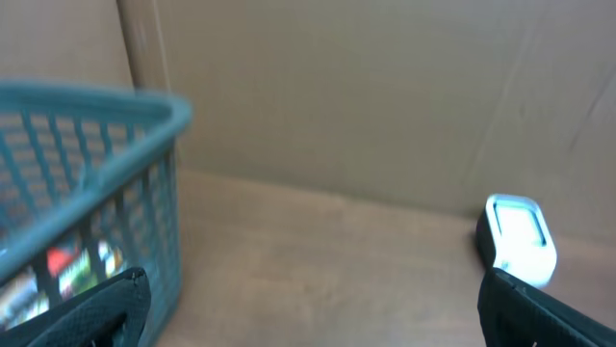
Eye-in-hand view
Fingertips to the basket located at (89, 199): how far?
[A] 11.3 centimeters
[B] 19.5 centimeters
B
